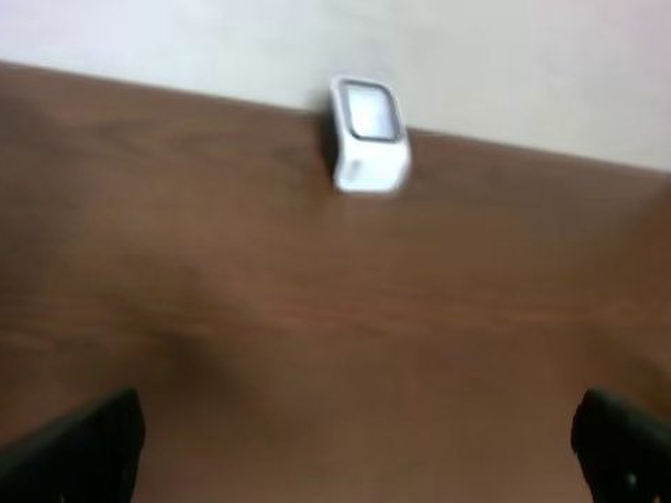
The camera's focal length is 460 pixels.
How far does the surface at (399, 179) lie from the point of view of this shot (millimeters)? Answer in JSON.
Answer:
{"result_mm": 564}
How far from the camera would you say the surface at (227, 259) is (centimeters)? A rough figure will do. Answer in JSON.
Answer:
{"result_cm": 44}
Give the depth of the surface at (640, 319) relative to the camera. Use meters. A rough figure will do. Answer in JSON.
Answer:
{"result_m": 0.59}
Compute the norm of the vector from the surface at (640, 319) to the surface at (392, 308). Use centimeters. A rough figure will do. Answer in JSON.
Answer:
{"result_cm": 38}
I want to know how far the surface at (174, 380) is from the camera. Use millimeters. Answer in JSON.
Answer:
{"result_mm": 356}
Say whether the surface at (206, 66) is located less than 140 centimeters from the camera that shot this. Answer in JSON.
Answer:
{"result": true}
